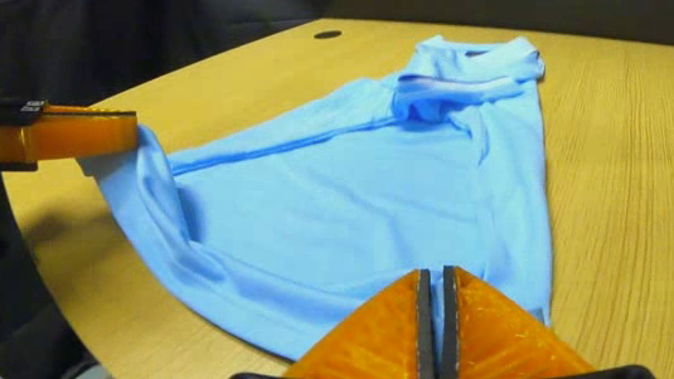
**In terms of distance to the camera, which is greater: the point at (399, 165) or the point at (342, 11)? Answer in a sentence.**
The point at (342, 11) is more distant.

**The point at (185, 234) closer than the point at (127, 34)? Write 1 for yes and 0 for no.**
1

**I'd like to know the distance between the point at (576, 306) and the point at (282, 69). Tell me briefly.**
Roughly 20.5 inches in a straight line.

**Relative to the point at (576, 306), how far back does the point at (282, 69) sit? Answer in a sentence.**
It's 15.5 inches deeper.

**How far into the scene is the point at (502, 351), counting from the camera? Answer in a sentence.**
I'd estimate 3.7 inches.

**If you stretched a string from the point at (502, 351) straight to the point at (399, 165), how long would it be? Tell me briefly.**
Somewhere around 9.1 inches.

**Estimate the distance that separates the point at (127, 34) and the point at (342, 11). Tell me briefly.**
Around 20.8 inches.

